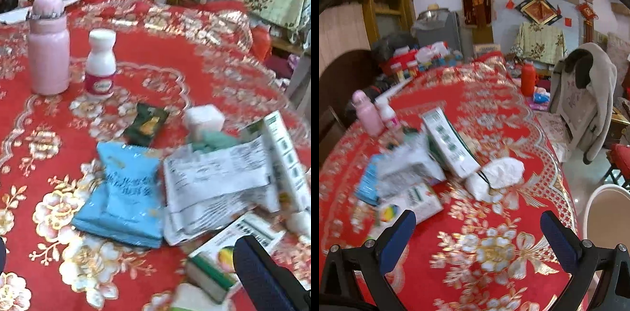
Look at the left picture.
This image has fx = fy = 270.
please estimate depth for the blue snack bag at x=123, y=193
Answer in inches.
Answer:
11.0 inches
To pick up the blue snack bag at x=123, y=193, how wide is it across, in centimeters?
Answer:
5.6 centimeters
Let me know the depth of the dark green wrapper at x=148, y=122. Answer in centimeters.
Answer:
37.9 centimeters
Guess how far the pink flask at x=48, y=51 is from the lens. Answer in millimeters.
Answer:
378 millimeters
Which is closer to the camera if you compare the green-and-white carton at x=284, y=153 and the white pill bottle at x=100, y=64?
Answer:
The green-and-white carton
